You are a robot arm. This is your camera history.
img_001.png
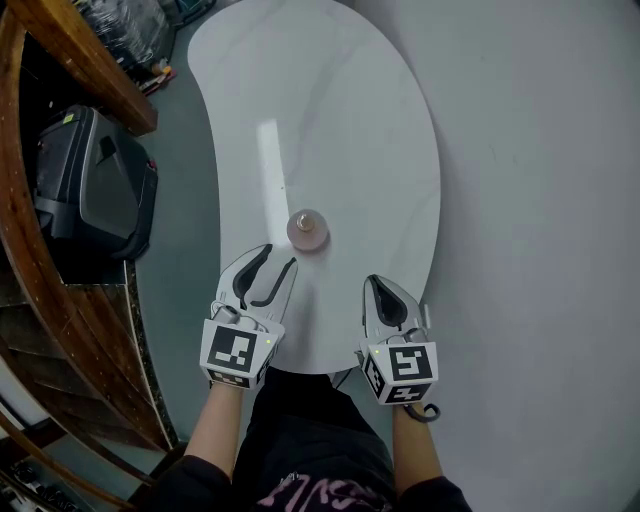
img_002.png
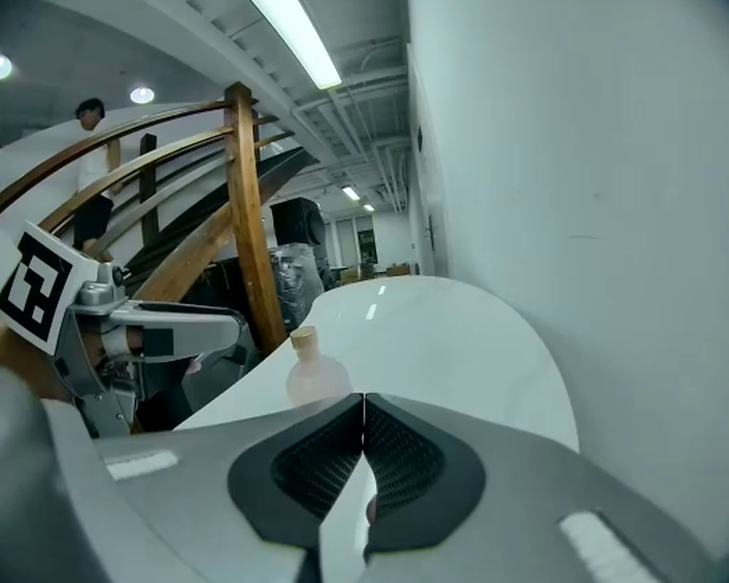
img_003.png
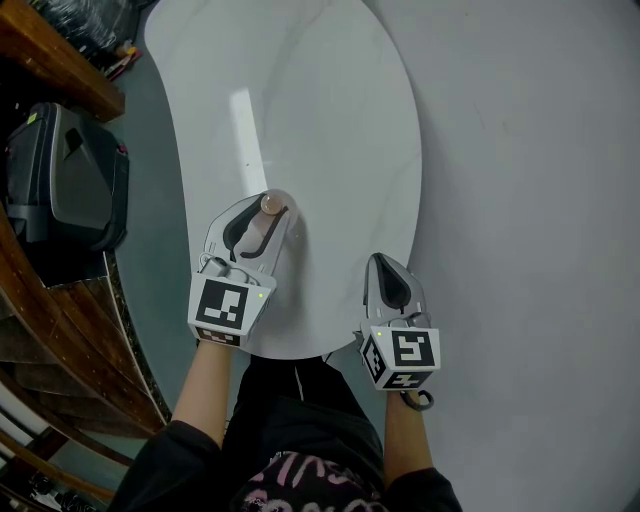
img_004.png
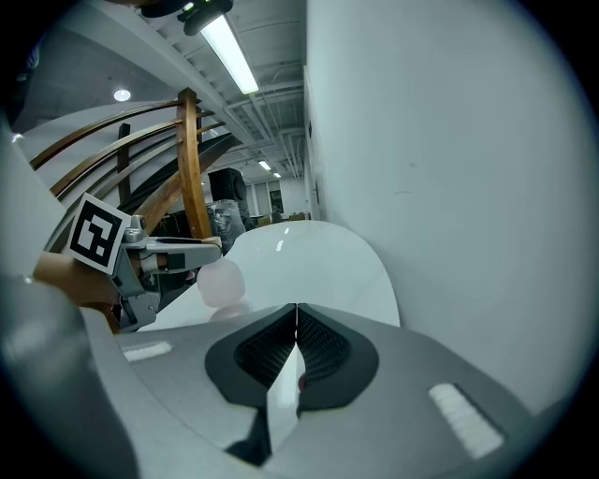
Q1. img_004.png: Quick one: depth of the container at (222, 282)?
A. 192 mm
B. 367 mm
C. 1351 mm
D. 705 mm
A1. A

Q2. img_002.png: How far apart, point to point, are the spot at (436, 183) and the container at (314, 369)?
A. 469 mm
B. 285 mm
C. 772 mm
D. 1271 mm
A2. D

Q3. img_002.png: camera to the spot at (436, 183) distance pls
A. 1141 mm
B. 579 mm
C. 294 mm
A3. A

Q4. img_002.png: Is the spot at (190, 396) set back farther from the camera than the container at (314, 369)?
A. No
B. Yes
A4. B

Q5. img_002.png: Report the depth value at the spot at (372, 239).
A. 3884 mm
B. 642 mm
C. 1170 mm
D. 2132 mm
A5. A

